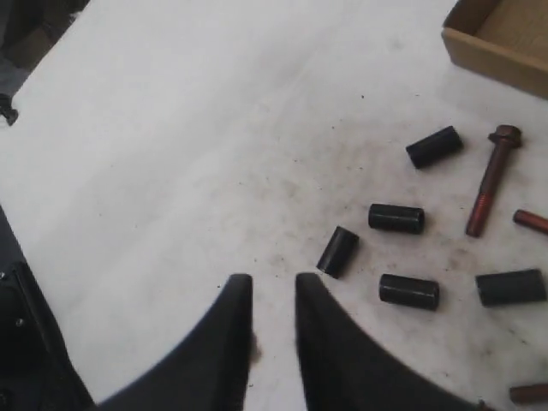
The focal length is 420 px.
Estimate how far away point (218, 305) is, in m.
0.095
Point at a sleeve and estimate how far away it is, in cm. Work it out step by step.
Pixel: (338, 251)
Endpoints: (327, 273), (350, 231)
Size in pixels = √((350 - 327)² + (273 - 231)²) = 48 px
Physical size ≈ 3.4 cm
Depth = focal length · physical size / size in pixels = 420 · 3.4 / 48 = 29.8 cm
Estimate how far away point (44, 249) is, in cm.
47.4
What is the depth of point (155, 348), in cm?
36.1
